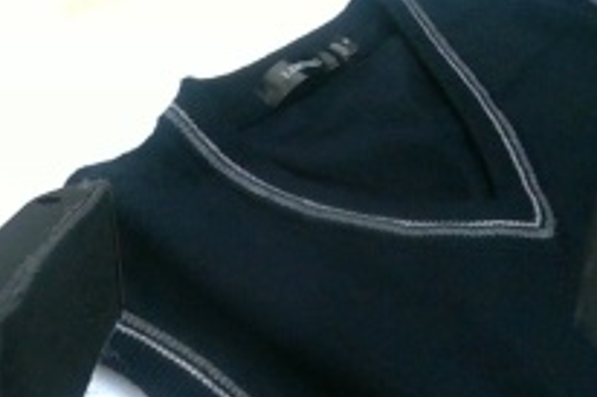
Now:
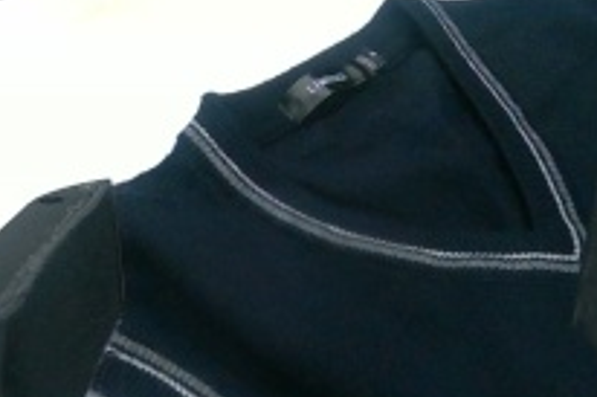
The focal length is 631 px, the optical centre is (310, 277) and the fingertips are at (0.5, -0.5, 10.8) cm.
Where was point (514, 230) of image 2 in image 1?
[478, 200]
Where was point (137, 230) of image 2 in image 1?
[123, 205]
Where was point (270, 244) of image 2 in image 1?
[249, 218]
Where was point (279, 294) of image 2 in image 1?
[259, 264]
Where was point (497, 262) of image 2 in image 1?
[461, 229]
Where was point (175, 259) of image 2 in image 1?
[159, 233]
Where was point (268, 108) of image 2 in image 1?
[245, 92]
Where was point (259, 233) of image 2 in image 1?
[237, 207]
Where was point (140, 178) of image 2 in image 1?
[123, 157]
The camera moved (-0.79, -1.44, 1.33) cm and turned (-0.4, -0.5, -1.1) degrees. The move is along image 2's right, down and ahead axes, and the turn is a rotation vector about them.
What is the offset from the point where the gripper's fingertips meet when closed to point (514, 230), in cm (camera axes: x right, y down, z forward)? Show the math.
Same point in image 1: (478, 200)
Lens distortion: small
Corrected for the turn = (478, 200) rotated by (0.4, 0.5, 1.1) degrees = (486, 199)
Parallax in y = 199 - 230 = -31 px
Pixels from centre = 199 - 277 = -78 px
Depth = (focal length * move down - pixels from centre * move ahead) / parallax = (631 * (-1.44) - (-78) * 1.33) / (-31) = (-908.64 - (-103.74)) / (-31) = -804.9 / (-31) = 26.0 cm
Right of the camera = (x - centre x) * depth / focal length = (514 - 310) * 26.0 / 631 = 8.4 cm
Down from the camera = (y - centre y) * depth / focal length = (230 - 277) * 26.0 / 631 = -1.9 cm
Offset = (right, down, depth) - fingertips = (8.4, -1.9, 26.0) - (0.5, -0.5, 10.8) = (7.9, -1.4, 15.2) cm
Between the fingers? no
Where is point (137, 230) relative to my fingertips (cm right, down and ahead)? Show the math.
Same point in image 1: (123, 205)
Lens distortion: small
Corrected for the turn = (123, 205) rotated by (0.4, 0.5, 1.1) degrees = (130, 197)
Parallax in y = 197 - 230 = -33 px
Pixels from centre = 197 - 277 = -80 px
Depth = (focal length * move down - pixels from centre * move ahead) / parallax = (631 * (-1.44) - (-80) * 1.33) / (-33) = (-908.64 - (-106.4)) / (-33) = -802.24 / (-33) = 24.3 cm
Right of the camera = (x - centre x) * depth / focal length = (137 - 310) * 24.3 / 631 = -6.7 cm
Down from the camera = (y - centre y) * depth / focal length = (230 - 277) * 24.3 / 631 = -1.8 cm
Offset = (right, down, depth) - fingertips = (-6.7, -1.8, 24.3) - (0.5, -0.5, 10.8) = (-7.2, -1.3, 13.5) cm
Between the fingers? no
